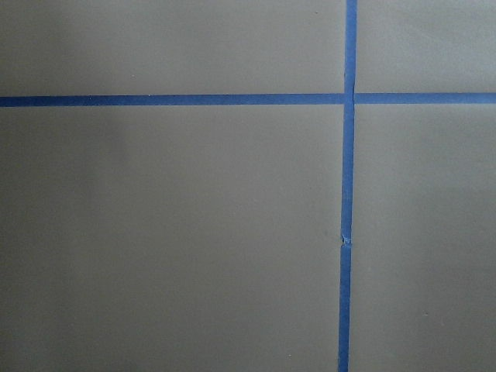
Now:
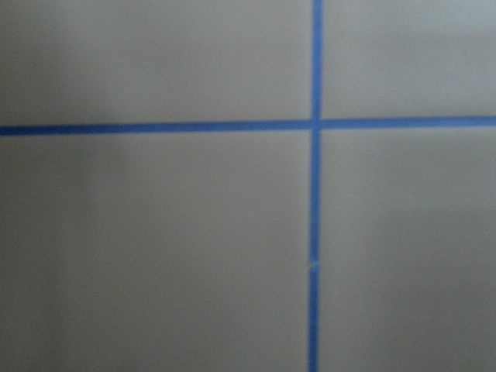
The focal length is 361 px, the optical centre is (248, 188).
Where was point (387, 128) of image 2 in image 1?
[425, 102]
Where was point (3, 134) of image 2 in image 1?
[2, 105]
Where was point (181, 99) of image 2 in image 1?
[201, 68]
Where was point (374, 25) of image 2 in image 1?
out of view
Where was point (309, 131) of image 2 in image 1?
[342, 105]
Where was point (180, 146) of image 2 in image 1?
[199, 120]
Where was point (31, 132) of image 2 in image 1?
[34, 103]
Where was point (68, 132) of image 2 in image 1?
[75, 103]
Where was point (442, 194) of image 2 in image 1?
[483, 175]
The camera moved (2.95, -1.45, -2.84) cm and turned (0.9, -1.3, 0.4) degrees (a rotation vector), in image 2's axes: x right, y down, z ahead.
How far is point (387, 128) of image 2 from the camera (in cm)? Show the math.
In image 1: (425, 102)
Lens distortion: small
With the camera's turn undone = (425, 102) rotated by (-0.9, 1.3, -0.4) degrees = (434, 106)
Parallax in x = 434 - 387 = 47 px
Pixels from centre = 434 - 248 = 186 px
Depth = (focal length * move right - pixels from centre * move ahead) / parallax = (361 * 2.95 - 186 * (-2.84)) / 47 = (1064.95 - (-528.24)) / 47 = 1593.19 / 47 = 33.9 cm
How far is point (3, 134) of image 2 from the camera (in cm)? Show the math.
In image 1: (2, 105)
Lens distortion: small
With the camera's turn undone = (2, 105) rotated by (-0.9, 1.3, -0.4) degrees = (14, 114)
Parallax in y = 114 - 134 = -20 px
Pixels from centre = 114 - 188 = -74 px
Depth = (focal length * move down - pixels from centre * move ahead) / parallax = (361 * (-1.45) - (-74) * (-2.84)) / (-20) = (-523.45 - 210.16) / (-20) = -733.61 / (-20) = 36.7 cm
